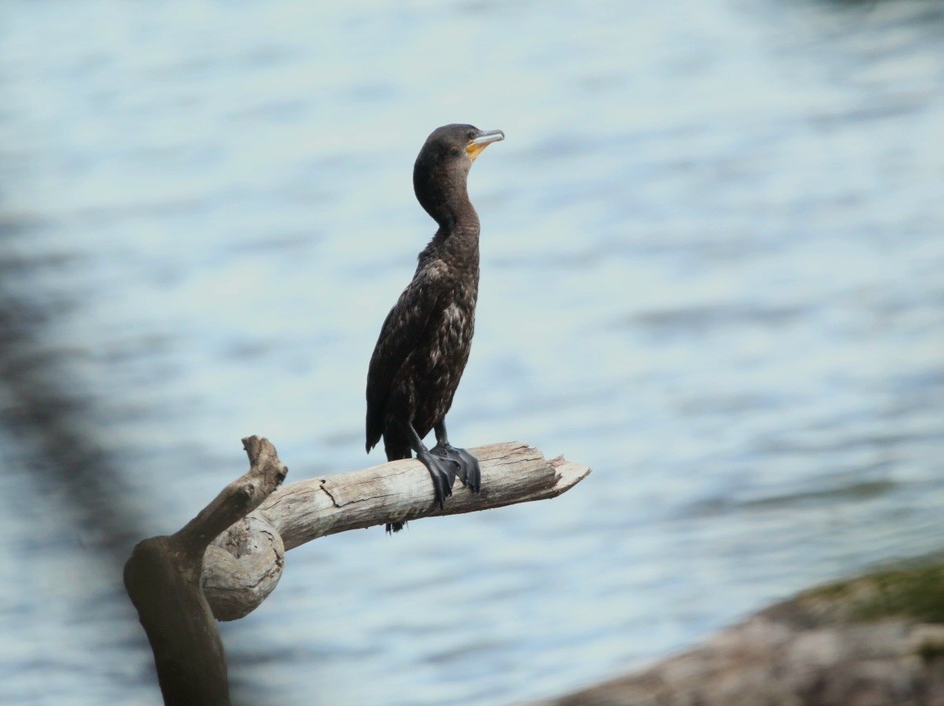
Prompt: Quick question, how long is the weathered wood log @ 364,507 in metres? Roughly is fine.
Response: Measured end to end, the weathered wood log @ 364,507 is approximately 0.5m.

